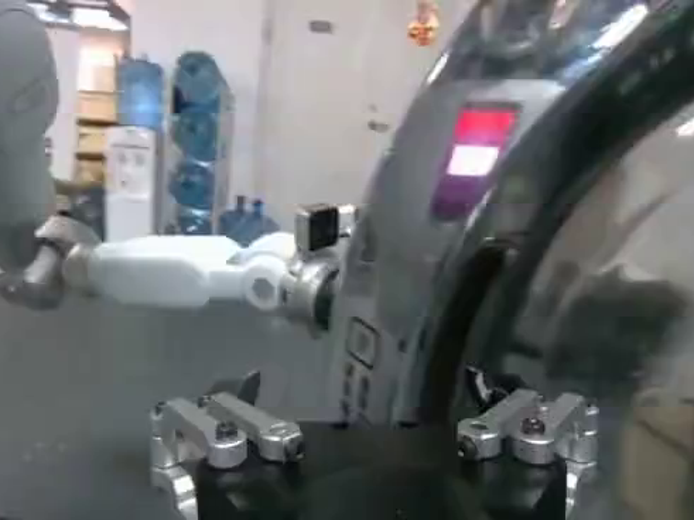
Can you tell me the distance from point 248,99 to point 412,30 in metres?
1.274

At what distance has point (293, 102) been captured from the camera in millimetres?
3375

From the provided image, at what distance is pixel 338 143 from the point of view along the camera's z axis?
11.269 feet

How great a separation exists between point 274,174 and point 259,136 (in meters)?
0.291

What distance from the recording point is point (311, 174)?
344.5 cm

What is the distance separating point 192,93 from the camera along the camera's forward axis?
2962 millimetres

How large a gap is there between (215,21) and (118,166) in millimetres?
1219

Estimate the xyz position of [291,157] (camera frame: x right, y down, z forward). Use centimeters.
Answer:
(-40.3, -74.4, 342.4)

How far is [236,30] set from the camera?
10.746 ft

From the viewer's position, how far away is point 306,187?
3.453m

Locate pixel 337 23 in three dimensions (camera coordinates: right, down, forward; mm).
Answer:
(-71, -1670, 3324)

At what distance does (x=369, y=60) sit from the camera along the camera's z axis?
11.077 ft

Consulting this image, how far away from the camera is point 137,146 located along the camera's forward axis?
2.974m

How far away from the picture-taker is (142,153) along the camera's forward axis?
298.1 cm

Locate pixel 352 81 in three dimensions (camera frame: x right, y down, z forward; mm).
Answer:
(39, -1284, 3387)

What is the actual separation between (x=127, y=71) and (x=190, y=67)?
0.450m

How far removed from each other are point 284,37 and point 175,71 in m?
0.838

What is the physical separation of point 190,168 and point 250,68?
2.862 feet
